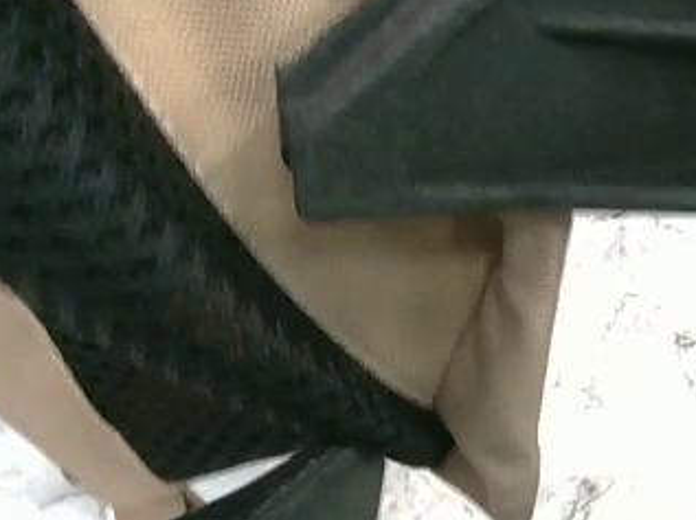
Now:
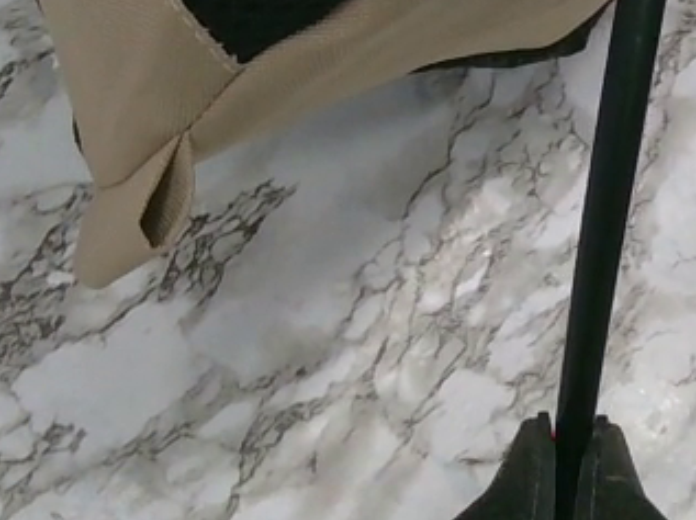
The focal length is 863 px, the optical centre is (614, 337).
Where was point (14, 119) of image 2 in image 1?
out of view
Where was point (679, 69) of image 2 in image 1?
out of view
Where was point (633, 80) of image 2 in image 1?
moved
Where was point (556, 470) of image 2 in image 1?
on the gripper
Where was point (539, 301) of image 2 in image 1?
hidden
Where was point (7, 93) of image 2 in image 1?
out of view
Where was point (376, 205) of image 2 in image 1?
out of view
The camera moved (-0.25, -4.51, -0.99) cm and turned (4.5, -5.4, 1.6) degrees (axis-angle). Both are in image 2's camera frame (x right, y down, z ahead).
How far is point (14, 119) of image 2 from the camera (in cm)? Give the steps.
Match in image 1: out of view, so can't triangulate
Estimated depth ~ 31.5 cm
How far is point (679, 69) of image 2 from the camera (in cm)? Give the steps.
Match in image 1: out of view, so can't triangulate
Estimated depth ~ 46.1 cm
